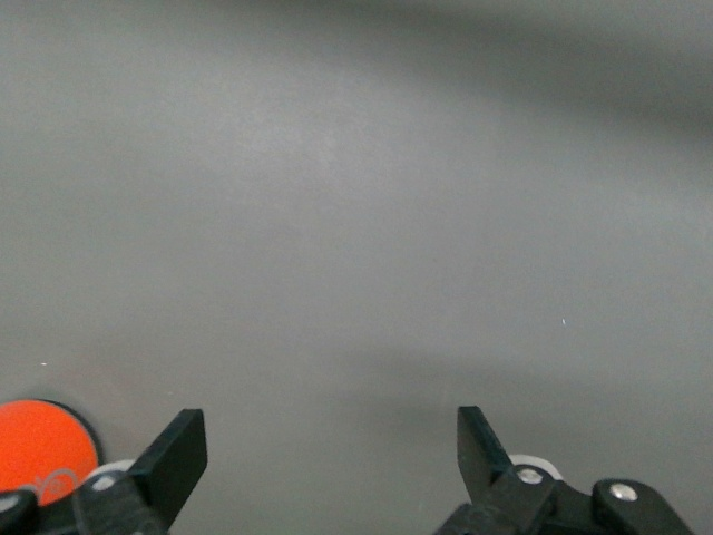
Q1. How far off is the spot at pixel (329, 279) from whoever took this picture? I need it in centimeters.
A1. approximately 58.0 centimeters

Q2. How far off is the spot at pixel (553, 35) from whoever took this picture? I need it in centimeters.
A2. approximately 54.0 centimeters

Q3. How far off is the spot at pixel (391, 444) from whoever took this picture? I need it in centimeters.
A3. approximately 59.8 centimeters

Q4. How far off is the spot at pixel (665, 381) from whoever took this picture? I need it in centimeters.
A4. approximately 57.5 centimeters

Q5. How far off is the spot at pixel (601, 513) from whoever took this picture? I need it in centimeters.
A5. approximately 9.5 centimeters

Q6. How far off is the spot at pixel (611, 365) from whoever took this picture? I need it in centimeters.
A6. approximately 57.6 centimeters

